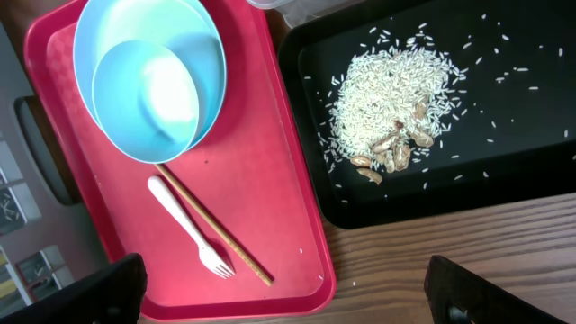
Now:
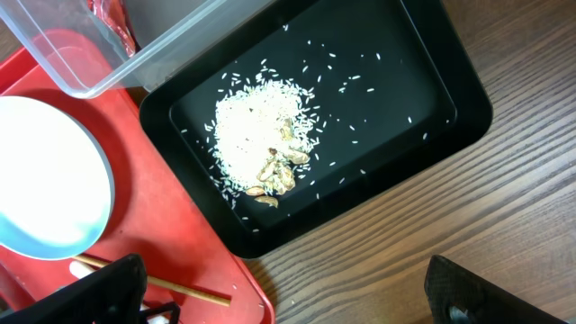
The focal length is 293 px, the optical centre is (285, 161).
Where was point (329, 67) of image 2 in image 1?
[496, 50]
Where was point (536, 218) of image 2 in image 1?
out of view
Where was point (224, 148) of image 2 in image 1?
[344, 108]
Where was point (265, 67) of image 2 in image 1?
[421, 33]
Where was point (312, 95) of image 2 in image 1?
[463, 77]
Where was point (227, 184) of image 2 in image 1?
[332, 146]
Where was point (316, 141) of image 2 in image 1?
[447, 128]
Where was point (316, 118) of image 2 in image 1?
[457, 103]
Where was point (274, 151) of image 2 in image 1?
[401, 125]
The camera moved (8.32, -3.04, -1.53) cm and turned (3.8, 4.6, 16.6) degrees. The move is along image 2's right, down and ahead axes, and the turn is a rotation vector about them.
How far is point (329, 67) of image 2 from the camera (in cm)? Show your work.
Same point in image 1: (496, 50)
Lens distortion: small
Corrected for the turn = (496, 50) rotated by (-3.8, -4.6, -16.6) degrees = (423, 28)
Disparity in x = 423 - 329 = 94 px
Pixels from centre = 423 - 285 = 138 px
Depth = (focal length × move right - pixels from centre × move ahead) / disparity = (293 × 8.32 - 138 × (-1.53)) / 94 = (2437.76 - (-211.14)) / 94 = 2648.9 / 94 = 28.2 cm
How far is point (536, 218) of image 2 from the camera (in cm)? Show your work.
Same point in image 1: out of view, so can't triangulate
Depth by eye ≈ 29.6 cm
